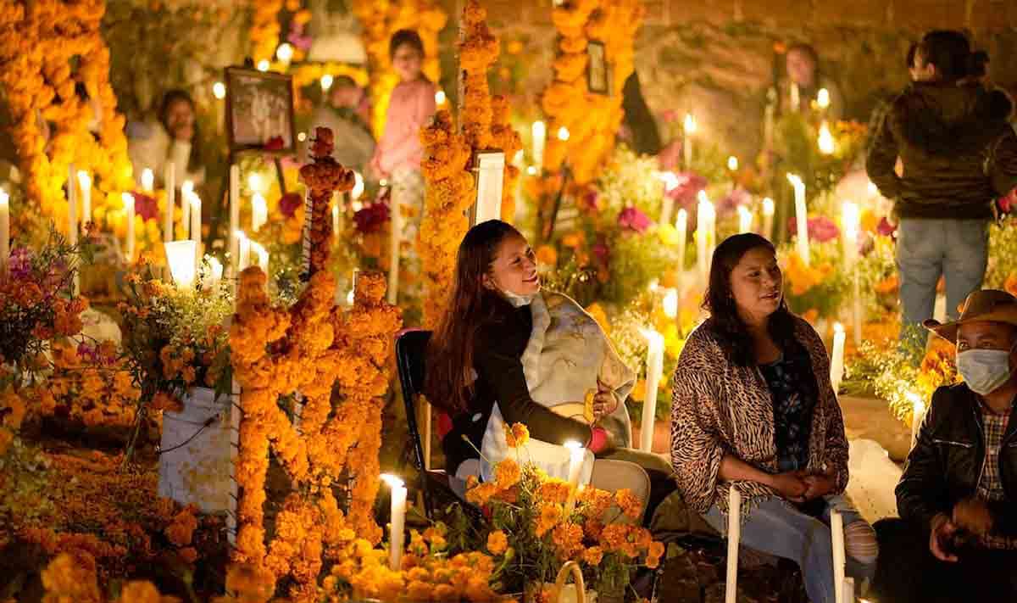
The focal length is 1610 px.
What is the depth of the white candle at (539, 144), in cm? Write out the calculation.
Edges: (538, 119), (538, 168)
Physical span ≈ 26.3 cm
Span in the image = 168 - 119 = 49 px
Depth = focal length * physical span / span in the image = 1610 * 26.3 / 49 = 864.1 cm
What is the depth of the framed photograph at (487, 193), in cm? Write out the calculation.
Edges: (489, 152), (488, 220)
Physical span ≈ 24.0 cm
Span in the image = sqrt((489 - 488)^2 + (220 - 152)^2) = 68 px
Depth = focal length * physical span / span in the image = 1610 * 24.0 / 68 = 568.2 cm
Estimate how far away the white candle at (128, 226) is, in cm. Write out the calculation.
Edges: (128, 192), (131, 261)
Physical span ≈ 33.5 cm
Span in the image = sqrt((131 - 128)^2 + (261 - 192)^2) = 69 px
Depth = focal length * physical span / span in the image = 1610 * 33.5 / 69 = 781.7 cm
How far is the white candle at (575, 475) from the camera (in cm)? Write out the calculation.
Edges: (570, 442), (569, 514)
Physical span ≈ 19.5 cm
Span in the image = sqrt((570 - 569)^2 + (514 - 442)^2) = 72 px
Depth = focal length * physical span / span in the image = 1610 * 19.5 / 72 = 436.0 cm
